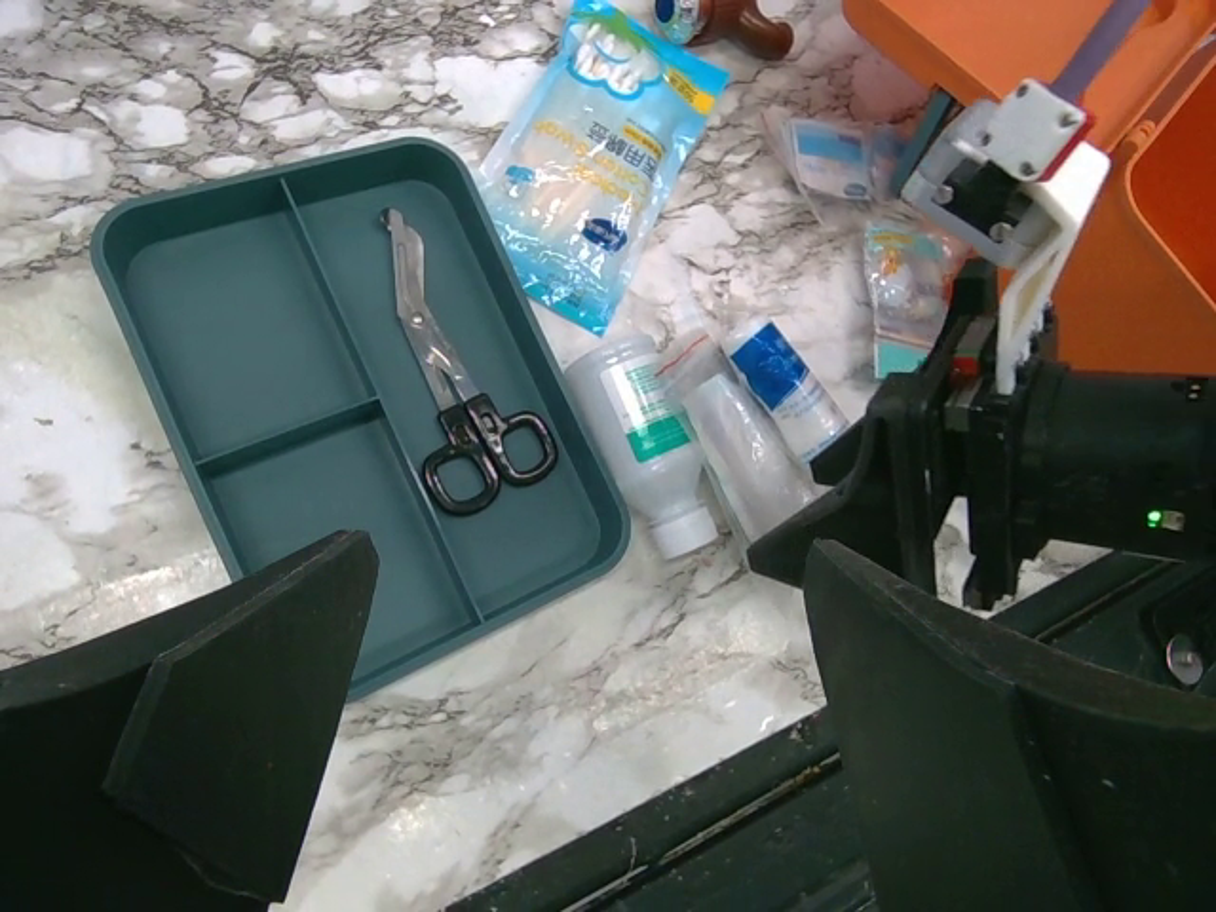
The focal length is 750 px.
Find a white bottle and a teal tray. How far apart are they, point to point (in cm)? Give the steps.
White bottle: at (648, 447), depth ≈ 32.6 cm
Teal tray: at (247, 284), depth ≈ 32.3 cm
Gap across the image ≈ 18.9 cm
Depth gap = 32.6 - 32.3 = 0.3 cm
Distance = √(gap across the image² + depth gap²) = √(18.9² + 0.3²) = 18.9 cm
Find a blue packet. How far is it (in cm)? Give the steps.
Location: (580, 170)
Edge pixels: (511, 123), (664, 199)
Size in pixels = √((664 - 511)² + (199 - 123)²) = 171 px
True size ≈ 8.7 cm
Depth = focal length × true size / size in pixels = 750 × 8.7 / 171 = 38.2 cm
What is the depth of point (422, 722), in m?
0.313
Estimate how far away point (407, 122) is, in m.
0.365
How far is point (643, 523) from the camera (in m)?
0.363
